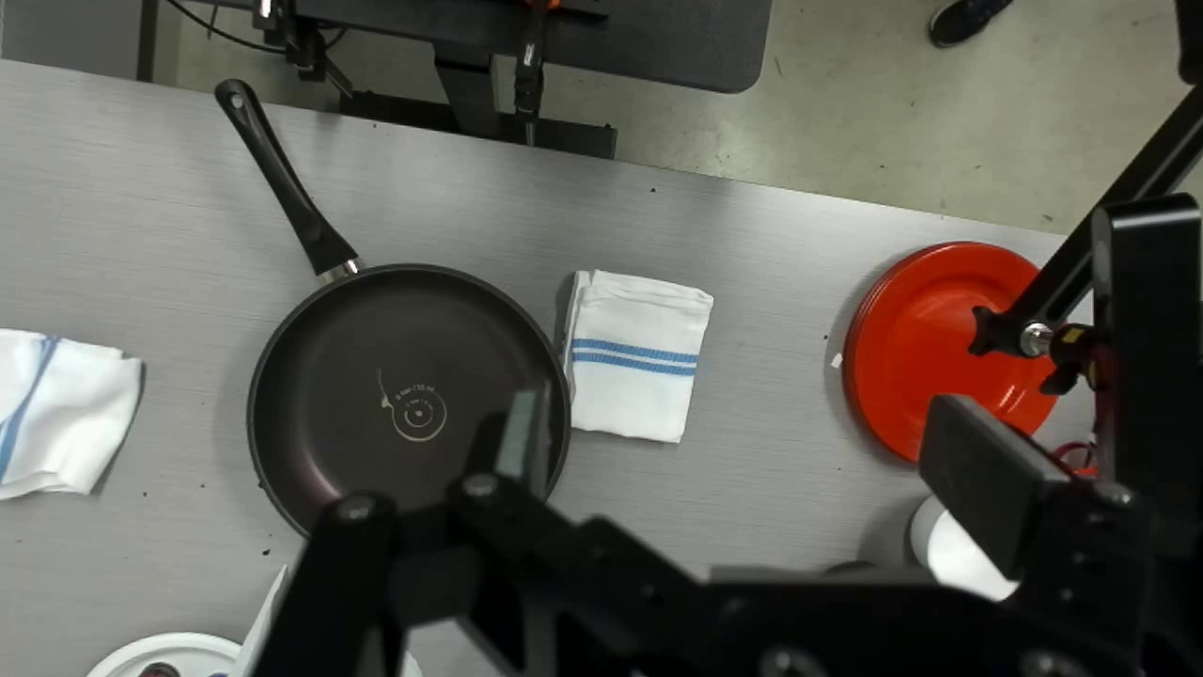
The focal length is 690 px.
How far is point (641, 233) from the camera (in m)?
0.728
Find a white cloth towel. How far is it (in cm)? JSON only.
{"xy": [636, 316], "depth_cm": 71.2}
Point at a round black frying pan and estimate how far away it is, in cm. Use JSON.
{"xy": [402, 355], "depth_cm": 69.5}
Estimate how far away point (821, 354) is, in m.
0.762
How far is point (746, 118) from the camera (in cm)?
159.0
